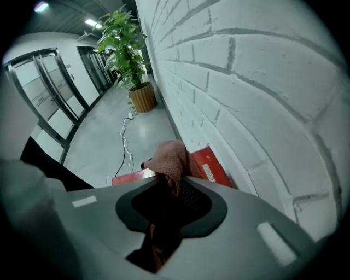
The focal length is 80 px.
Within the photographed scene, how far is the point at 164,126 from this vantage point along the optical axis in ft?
3.112

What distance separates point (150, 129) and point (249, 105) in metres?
0.972

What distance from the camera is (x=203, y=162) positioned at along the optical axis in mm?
108

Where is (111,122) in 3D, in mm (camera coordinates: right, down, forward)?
(-1140, -287, 1247)

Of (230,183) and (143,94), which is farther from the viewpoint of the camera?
(143,94)

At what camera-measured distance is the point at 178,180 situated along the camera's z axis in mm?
96

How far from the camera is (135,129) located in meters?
1.008

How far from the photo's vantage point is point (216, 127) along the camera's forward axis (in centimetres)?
17.5

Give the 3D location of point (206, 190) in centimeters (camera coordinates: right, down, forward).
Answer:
(3.0, 4.9, 6.8)

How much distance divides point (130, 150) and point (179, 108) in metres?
0.701

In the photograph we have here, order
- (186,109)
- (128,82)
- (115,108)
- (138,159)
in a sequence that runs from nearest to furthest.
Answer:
(186,109), (138,159), (128,82), (115,108)

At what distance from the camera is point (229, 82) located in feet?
0.321

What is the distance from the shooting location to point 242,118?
0.333 ft

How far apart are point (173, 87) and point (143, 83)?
98.6 centimetres

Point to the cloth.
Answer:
(173, 158)

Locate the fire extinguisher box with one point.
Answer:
(210, 164)

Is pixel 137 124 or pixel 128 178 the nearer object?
pixel 128 178

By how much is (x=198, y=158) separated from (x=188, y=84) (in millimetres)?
241

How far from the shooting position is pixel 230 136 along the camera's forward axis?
14.0 centimetres
